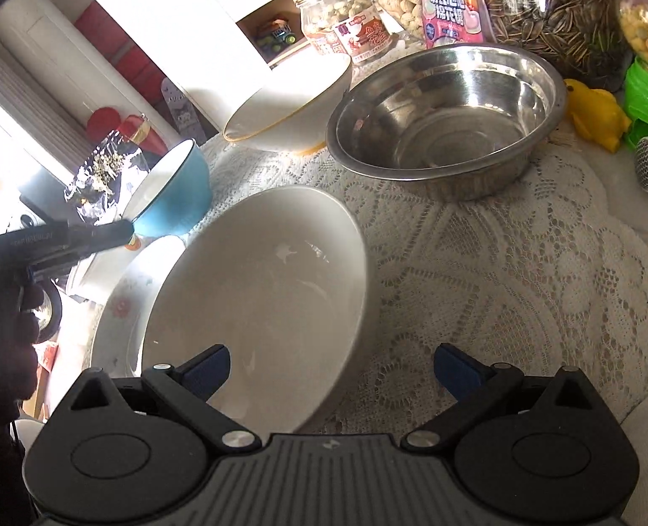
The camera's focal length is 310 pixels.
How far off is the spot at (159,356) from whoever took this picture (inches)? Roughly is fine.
approximately 7 inches
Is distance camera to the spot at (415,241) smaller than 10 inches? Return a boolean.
true
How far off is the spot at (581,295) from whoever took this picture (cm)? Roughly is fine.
approximately 12 centimeters
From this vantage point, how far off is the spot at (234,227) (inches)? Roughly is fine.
approximately 8 inches
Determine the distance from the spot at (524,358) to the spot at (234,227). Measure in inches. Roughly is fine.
approximately 8 inches
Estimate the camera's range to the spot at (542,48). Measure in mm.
approximately 160 millimeters
